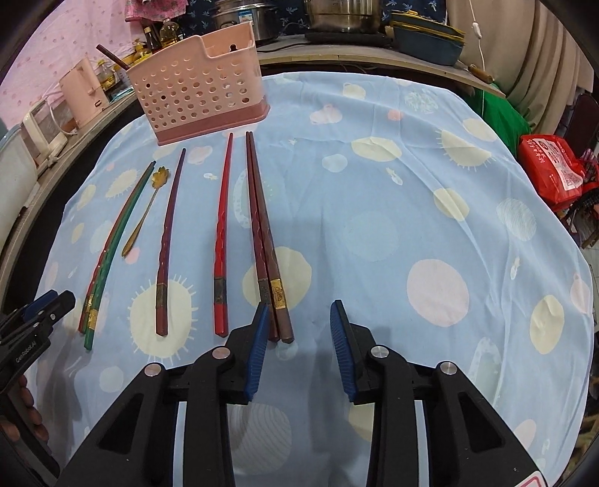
| line length the spot at pixel 497,200 to the spot at pixel 283,158 (inches) | 8.4 |
| the spot at pixel 497,200 depth value (inches) | 6.1 |
| the spot at pixel 277,297 distance from viewpoint (inches) | 5.5 |
| farther from lens, the spot at pixel 424,386 or the spot at pixel 283,158 | spot at pixel 283,158 |
| viewer distance to the spot at pixel 262,93 (inches) | 10.2 |
| camera depth of the spot at pixel 410,107 (inches) | 9.7 |
| the spot at pixel 424,386 ↔ the spot at pixel 410,107 distance (inches) | 12.8 |
| the spot at pixel 298,216 distance to camera (inches) | 6.9 |
